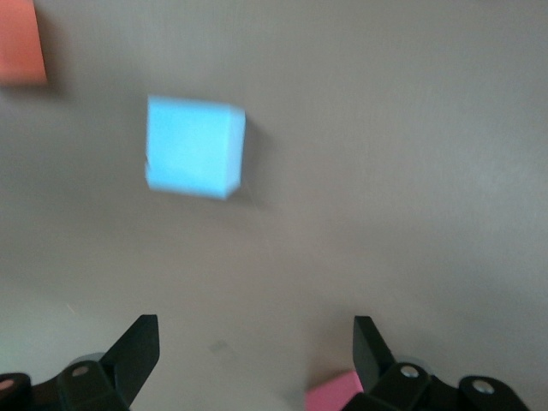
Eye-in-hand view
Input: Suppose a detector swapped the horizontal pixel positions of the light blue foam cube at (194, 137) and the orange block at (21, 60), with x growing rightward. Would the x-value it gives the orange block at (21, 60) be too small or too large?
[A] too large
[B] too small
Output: [A] too large
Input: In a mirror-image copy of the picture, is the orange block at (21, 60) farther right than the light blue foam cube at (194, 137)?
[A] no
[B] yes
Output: [B] yes
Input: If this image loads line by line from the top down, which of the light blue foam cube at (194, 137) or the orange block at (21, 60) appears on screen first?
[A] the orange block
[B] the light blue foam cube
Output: [A] the orange block
